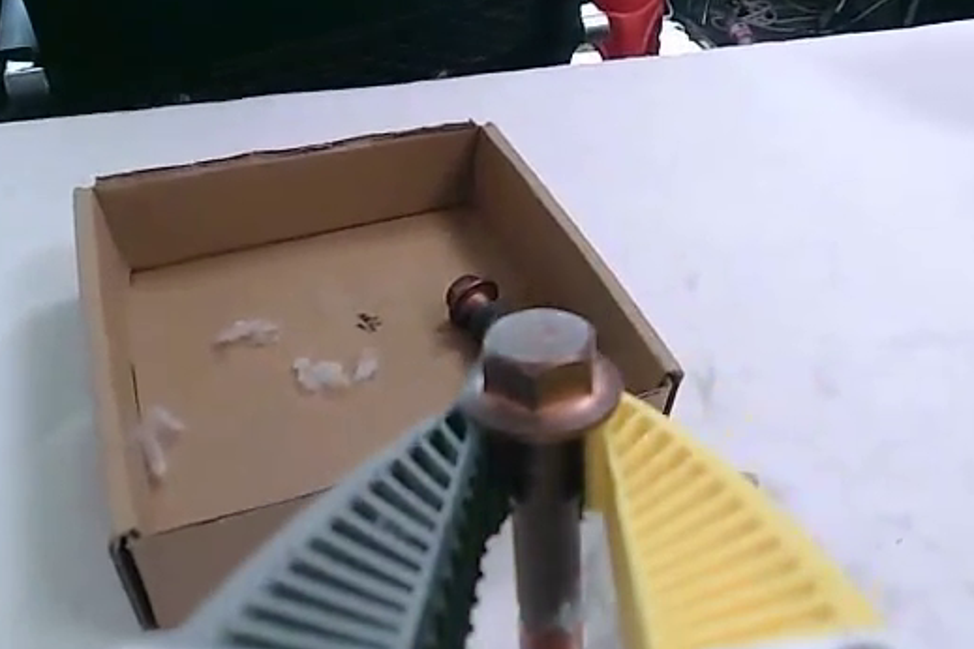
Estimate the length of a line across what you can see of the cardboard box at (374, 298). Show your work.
Physical size ~ 16.5 cm
Edges: (98, 418), (565, 216)
Size in pixels = sqrt((565 - 98)**2 + (418 - 216)**2) = 509 px
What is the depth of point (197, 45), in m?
0.623
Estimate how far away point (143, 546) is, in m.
0.207
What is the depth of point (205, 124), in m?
0.445
